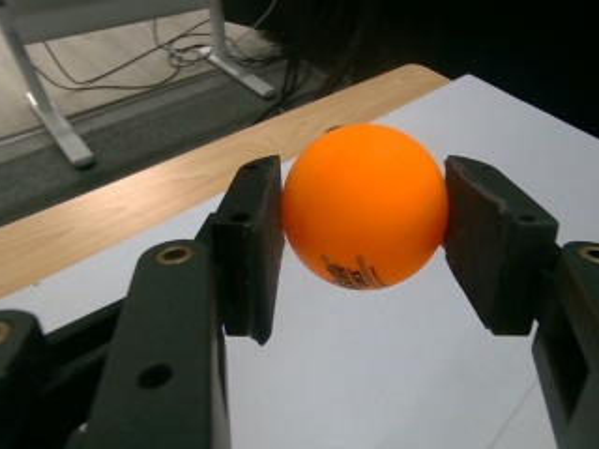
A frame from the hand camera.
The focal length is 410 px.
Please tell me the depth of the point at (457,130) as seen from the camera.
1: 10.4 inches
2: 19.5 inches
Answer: 2
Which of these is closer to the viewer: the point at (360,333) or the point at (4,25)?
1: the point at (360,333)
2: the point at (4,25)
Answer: 1
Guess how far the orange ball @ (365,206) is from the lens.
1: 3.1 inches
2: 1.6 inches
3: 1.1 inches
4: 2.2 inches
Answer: 1
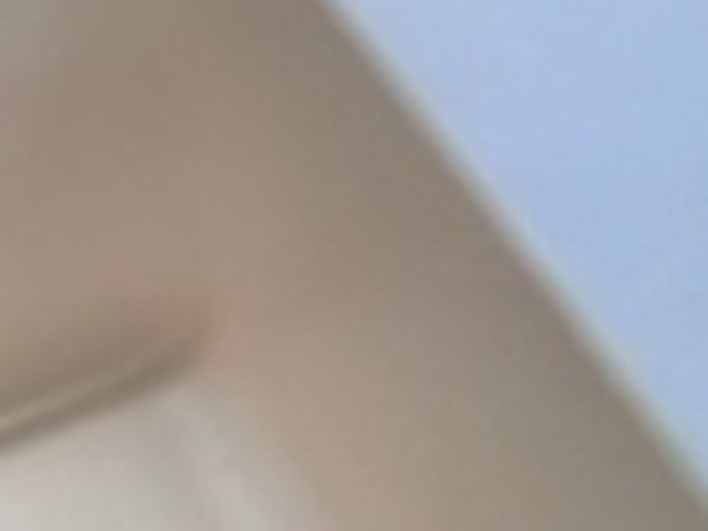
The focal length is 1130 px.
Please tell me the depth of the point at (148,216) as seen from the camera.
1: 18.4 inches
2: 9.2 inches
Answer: 2
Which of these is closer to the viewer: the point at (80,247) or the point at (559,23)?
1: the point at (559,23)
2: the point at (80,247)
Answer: 2
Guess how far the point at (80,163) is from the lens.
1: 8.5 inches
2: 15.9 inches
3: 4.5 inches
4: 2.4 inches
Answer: 1
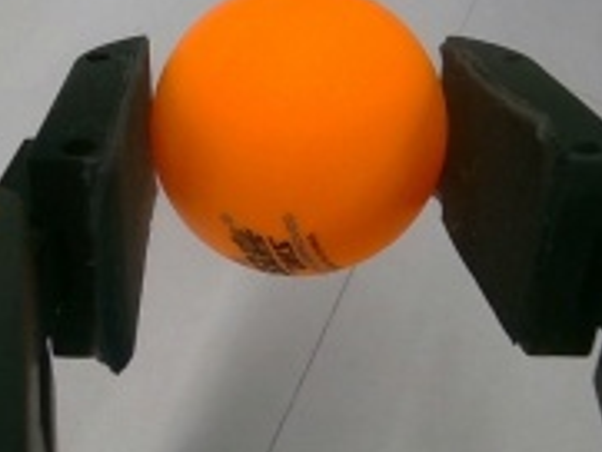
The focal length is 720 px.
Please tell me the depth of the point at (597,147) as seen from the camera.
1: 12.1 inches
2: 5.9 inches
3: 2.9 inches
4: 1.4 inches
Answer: 3
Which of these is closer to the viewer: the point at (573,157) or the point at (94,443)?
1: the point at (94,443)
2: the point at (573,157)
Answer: 2
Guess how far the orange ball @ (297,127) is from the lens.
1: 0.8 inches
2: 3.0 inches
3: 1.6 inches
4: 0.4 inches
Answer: 2
